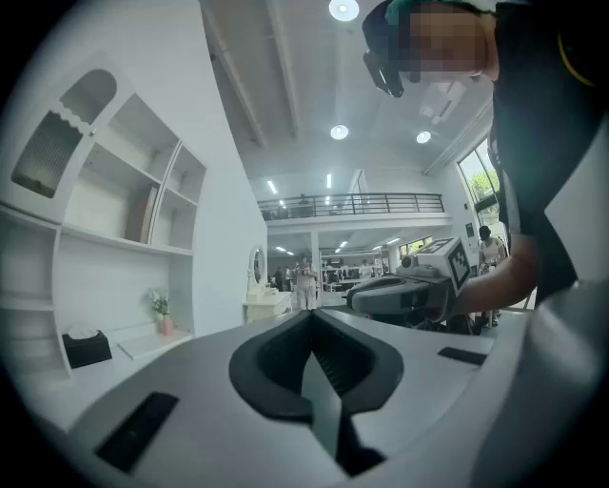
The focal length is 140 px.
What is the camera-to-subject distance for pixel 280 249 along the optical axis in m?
5.210

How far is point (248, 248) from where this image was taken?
81.28 inches

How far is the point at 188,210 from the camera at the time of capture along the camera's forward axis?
2.583 ft

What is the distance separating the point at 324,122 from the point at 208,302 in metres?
5.418

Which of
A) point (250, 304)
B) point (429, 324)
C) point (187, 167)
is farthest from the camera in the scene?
point (250, 304)

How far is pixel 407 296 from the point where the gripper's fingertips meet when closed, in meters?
0.112

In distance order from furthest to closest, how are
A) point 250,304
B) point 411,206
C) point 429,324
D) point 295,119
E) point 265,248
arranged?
point 411,206 > point 295,119 > point 265,248 > point 250,304 > point 429,324

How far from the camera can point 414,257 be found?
0.649 feet

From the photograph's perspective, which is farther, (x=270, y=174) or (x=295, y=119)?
(x=270, y=174)

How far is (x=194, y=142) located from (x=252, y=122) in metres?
4.360

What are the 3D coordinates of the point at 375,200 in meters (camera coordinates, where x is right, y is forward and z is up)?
(2.411, 4.635, 1.433)

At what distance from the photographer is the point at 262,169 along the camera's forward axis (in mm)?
4908

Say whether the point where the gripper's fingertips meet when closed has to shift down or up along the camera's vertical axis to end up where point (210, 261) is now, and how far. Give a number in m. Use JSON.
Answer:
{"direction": "down", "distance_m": 0.128}

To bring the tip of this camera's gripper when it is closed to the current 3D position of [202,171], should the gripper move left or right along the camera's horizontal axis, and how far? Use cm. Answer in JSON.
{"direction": "left", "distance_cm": 75.9}

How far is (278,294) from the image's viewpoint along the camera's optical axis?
2.296m

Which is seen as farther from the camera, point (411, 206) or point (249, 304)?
point (411, 206)

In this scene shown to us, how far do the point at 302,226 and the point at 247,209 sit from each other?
2.472m

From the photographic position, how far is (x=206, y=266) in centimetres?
109.1

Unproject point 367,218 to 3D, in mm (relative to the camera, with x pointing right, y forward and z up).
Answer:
(1937, 4294, 723)

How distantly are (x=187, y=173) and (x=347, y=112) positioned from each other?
16.296ft

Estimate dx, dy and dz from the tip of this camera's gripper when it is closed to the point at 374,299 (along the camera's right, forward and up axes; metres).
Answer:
(0.063, 0.026, -0.007)

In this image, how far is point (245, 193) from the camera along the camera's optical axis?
204.0 cm

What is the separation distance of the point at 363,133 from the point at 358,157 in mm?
862

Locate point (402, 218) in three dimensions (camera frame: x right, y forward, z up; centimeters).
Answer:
(317.6, 423.1, 76.1)

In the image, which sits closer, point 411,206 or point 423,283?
point 423,283

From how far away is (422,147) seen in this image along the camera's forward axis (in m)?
4.072

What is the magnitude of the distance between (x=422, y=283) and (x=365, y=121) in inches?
221.64
